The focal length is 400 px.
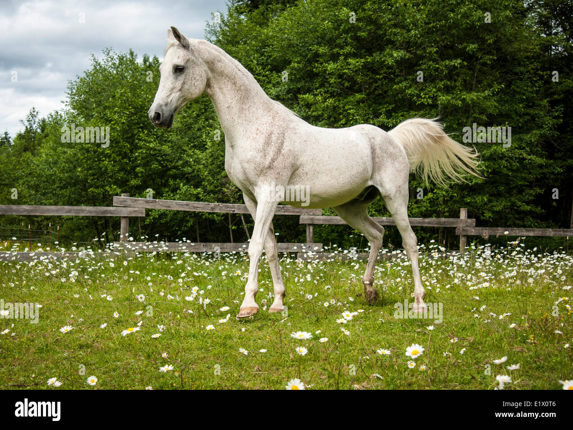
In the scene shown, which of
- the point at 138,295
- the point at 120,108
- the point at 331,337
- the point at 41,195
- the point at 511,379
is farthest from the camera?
the point at 41,195

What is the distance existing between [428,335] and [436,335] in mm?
73

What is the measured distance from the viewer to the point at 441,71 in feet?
48.2

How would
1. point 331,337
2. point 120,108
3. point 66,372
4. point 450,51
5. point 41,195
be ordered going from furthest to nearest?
point 41,195
point 120,108
point 450,51
point 331,337
point 66,372

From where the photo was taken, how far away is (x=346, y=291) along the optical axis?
19.0 ft

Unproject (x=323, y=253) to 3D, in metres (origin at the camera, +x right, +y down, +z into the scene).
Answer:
(0.91, 0.95, 9.78)

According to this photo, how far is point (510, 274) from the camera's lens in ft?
20.9

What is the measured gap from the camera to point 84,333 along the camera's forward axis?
12.7ft

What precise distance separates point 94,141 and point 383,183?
1668 cm

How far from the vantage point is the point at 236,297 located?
509cm

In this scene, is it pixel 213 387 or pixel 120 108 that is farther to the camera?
pixel 120 108

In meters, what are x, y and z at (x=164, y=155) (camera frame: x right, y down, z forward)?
(-5.24, -2.56, 17.22)

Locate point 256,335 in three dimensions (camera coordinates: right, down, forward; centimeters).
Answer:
(-28, 111, 369)

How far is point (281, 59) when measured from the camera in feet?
59.5

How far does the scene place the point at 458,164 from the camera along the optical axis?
572cm

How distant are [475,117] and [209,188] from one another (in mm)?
10115

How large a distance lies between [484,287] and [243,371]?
14.4ft

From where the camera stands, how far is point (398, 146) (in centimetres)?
514

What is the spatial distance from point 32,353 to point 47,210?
606cm

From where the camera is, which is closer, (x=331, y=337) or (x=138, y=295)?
(x=331, y=337)

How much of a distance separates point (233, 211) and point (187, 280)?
4.10m

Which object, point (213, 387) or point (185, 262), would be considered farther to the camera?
point (185, 262)

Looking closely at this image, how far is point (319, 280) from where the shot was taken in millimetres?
6400
